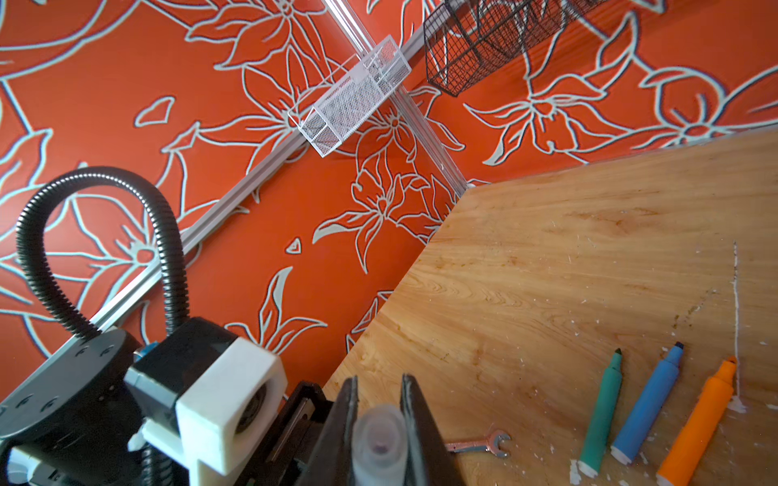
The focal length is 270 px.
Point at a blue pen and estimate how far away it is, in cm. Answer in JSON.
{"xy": [625, 448], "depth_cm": 24.2}
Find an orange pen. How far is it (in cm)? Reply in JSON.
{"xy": [676, 459], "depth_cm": 21.9}
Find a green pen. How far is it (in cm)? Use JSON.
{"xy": [593, 452], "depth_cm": 25.3}
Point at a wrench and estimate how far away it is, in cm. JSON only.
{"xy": [487, 444], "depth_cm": 32.2}
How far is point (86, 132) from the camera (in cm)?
49.0
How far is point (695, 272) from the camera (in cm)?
30.5
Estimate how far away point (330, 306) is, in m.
0.696
